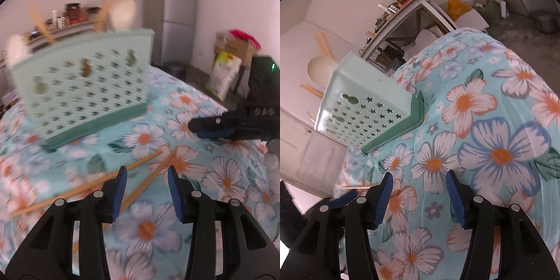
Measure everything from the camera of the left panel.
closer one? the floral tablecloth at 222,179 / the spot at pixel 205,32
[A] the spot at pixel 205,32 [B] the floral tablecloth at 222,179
B
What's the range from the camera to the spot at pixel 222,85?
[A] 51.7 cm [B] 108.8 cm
B
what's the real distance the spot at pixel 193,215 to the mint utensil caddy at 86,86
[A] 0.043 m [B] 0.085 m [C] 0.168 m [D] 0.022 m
C
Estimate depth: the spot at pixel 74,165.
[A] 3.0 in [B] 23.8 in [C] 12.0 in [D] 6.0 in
D
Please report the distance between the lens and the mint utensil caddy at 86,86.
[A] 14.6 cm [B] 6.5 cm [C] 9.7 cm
A
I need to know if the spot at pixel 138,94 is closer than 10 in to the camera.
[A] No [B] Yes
B
